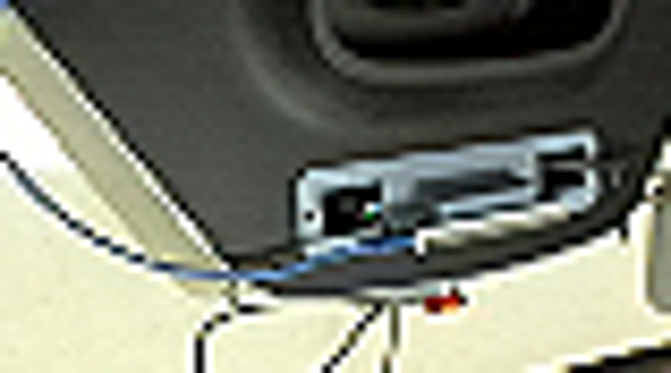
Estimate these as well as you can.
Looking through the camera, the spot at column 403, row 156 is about 18.2 inches away.
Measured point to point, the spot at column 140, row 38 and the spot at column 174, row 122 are 1.8 inches apart.
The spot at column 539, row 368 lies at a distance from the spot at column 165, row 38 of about 33.3 inches.
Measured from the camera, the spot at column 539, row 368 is 42.4 inches away.
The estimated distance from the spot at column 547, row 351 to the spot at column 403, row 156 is 28.0 inches.
